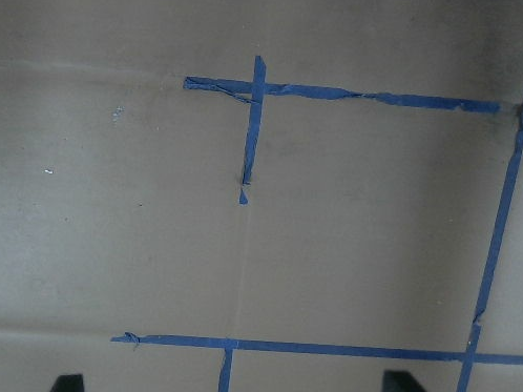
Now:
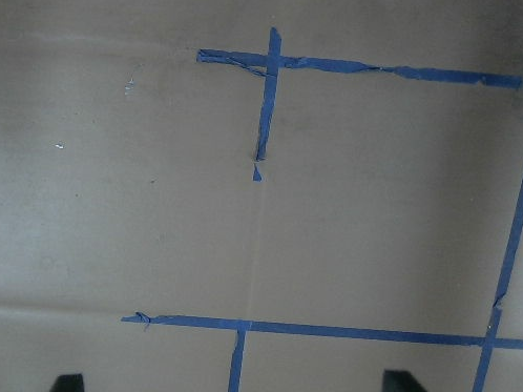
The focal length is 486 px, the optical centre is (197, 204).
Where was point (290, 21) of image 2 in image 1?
[274, 49]
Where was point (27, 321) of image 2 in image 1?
[18, 341]
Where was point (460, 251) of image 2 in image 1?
[441, 270]
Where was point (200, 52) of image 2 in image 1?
[186, 79]
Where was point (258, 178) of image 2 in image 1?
[244, 201]
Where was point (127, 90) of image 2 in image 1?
[115, 117]
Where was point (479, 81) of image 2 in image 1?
[458, 107]
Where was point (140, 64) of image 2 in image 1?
[127, 91]
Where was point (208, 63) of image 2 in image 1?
[194, 90]
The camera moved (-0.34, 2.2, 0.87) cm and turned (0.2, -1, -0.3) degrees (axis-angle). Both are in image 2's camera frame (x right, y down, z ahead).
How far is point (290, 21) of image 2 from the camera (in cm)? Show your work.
Same point in image 1: (274, 49)
Lens distortion: small
Corrected for the turn = (274, 49) rotated by (-0.2, 1, 0.3) degrees = (283, 51)
Parallax in y = 51 - 21 = 30 px
Pixels from centre = 51 - 204 = -153 px
Depth = (focal length * move down - pixels from centre * move ahead) / parallax = (486 * 2.2 - (-153) * 0.87) / 30 = (1069.2 - (-133.11)) / 30 = 1202.31 / 30 = 40.1 cm
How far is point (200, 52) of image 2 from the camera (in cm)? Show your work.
Same point in image 1: (186, 79)
Lens distortion: small
Corrected for the turn = (186, 79) rotated by (-0.2, 1, 0.3) degrees = (195, 81)
Parallax in y = 81 - 52 = 29 px
Pixels from centre = 81 - 204 = -123 px
Depth = (focal length * move down - pixels from centre * move ahead) / parallax = (486 * 2.2 - (-123) * 0.87) / 29 = (1069.2 - (-107.01)) / 29 = 1176.21 / 29 = 40.6 cm
